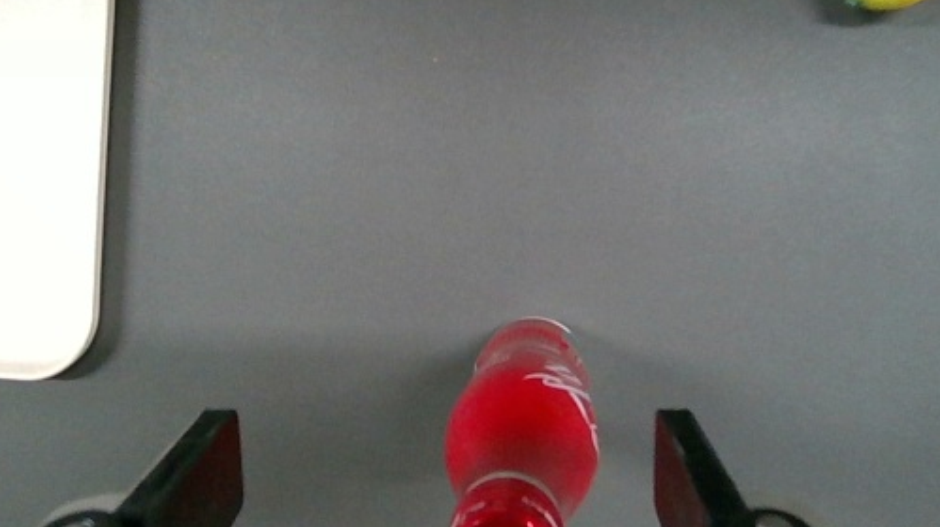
[request] how much the gripper must go left-right, up-down and front-back for touching the bottle located at (522, 460)?
[reply] 2.0 cm to the right, 3.1 cm down and 4.2 cm forward, gripper frame.
